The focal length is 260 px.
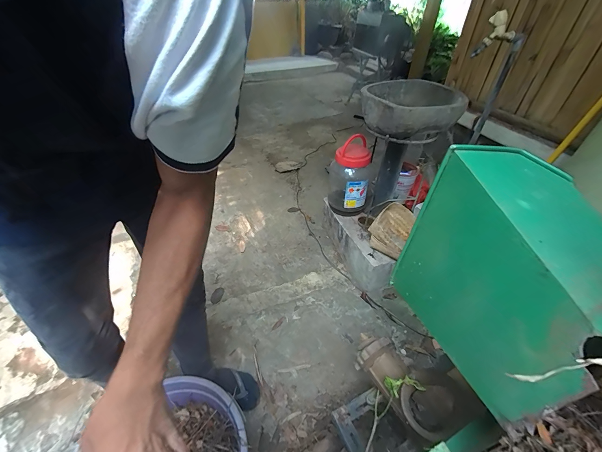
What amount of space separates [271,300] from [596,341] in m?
1.202

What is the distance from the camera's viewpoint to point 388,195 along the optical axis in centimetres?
137.6

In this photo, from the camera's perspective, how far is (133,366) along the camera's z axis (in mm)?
327

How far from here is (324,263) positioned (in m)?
1.516

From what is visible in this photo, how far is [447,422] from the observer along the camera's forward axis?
548 mm

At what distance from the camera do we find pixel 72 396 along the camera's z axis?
976 mm

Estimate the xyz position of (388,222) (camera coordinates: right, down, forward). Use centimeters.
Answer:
(44.7, -1.8, 135.2)

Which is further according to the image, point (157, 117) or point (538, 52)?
point (538, 52)

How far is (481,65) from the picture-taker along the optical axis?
135.4cm

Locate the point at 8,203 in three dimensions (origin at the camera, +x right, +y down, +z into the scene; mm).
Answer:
(-408, -32, 370)

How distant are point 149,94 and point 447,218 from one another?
0.353 m

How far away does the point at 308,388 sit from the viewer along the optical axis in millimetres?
1011

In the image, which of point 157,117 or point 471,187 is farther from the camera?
point 471,187

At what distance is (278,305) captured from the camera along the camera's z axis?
4.222 feet

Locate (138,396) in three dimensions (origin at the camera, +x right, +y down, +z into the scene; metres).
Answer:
(-0.203, 0.213, 0.331)

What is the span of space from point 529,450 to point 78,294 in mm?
655

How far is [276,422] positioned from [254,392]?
12.5cm

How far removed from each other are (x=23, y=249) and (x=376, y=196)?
1.341 metres

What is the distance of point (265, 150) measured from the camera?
8.898 ft

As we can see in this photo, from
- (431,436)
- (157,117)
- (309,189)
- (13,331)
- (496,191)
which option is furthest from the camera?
(309,189)

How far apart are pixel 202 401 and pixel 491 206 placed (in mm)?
988

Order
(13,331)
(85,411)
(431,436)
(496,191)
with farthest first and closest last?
(13,331) → (85,411) → (431,436) → (496,191)
